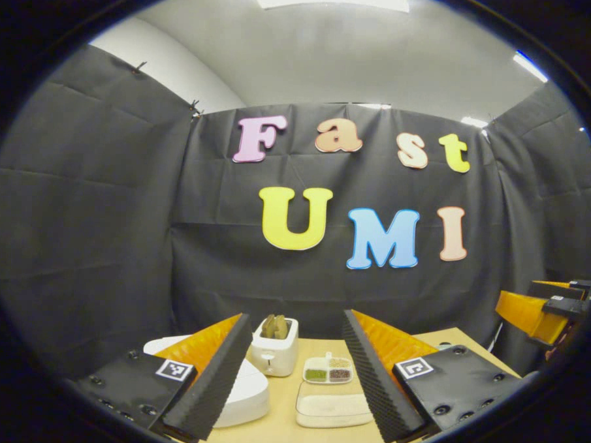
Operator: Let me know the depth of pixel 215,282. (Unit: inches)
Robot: 31 in.
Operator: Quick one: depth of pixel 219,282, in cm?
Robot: 80 cm.
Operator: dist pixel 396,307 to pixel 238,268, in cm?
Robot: 68 cm.
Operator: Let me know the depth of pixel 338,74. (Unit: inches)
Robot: 63 in.
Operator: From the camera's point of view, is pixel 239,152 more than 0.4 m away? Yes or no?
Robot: Yes.
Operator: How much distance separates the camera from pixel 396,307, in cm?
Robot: 72 cm.
